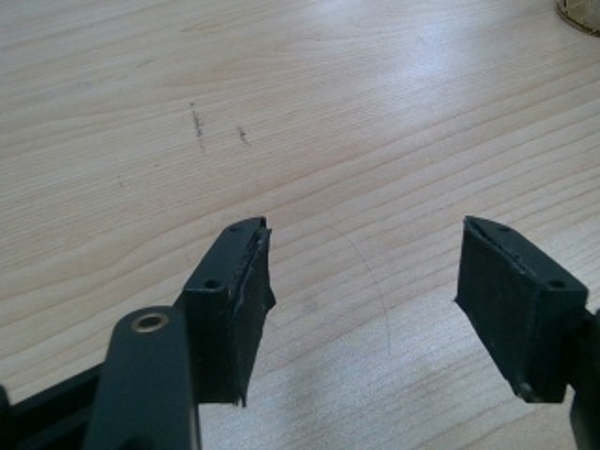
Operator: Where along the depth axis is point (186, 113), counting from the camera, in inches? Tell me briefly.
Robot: From where the picture was taken, point (186, 113) is about 8.9 inches away.
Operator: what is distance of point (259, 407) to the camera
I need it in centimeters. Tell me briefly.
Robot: The distance from the camera to point (259, 407) is 13.5 centimeters.
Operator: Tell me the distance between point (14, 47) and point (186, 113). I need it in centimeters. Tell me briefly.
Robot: A straight line from point (14, 47) to point (186, 113) would be 16.2 centimeters long.
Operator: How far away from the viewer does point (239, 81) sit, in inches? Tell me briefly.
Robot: From where the picture was taken, point (239, 81) is about 9.4 inches away.
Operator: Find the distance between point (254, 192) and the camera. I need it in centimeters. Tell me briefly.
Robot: Along the camera's viewing axis, point (254, 192) is 18.9 centimeters out.
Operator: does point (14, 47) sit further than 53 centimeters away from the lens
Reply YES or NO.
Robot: NO.
